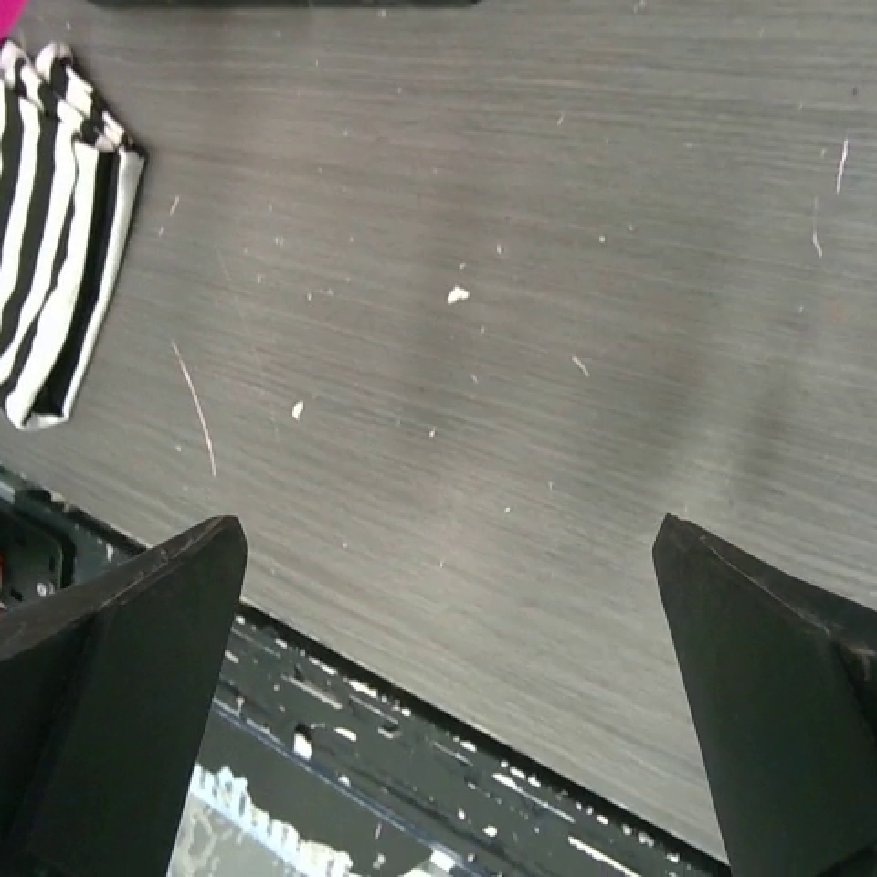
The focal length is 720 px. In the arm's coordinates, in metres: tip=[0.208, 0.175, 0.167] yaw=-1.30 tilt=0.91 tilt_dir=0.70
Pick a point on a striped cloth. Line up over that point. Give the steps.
Striped cloth: pixel (11, 169)
Spot straight below the gripper: (638, 466)
Gap right in the picture: about -0.386 m
Gap up in the picture: about 0.171 m
Picture right, in the arm's axes = (cos(yaw), sin(yaw)) = (cos(-1.30), sin(-1.30)) = (0.267, -0.964)
Picture up, in the arm's axes = (-sin(yaw), cos(yaw)) = (0.964, 0.267)
Move = gap right * picture right + gap up * picture up = -0.386 * (0.267, -0.964) + 0.171 * (0.964, 0.267) = (0.062, 0.418) m
New position = tip + move = (0.208, 0.175) + (0.062, 0.418) = (0.270, 0.593) m
Distance to move = sqrt(0.062^2 + 0.418^2) = 0.423 m
Lined up to begin with (within 0.02 m)? 0.423 >= 0.02, so no
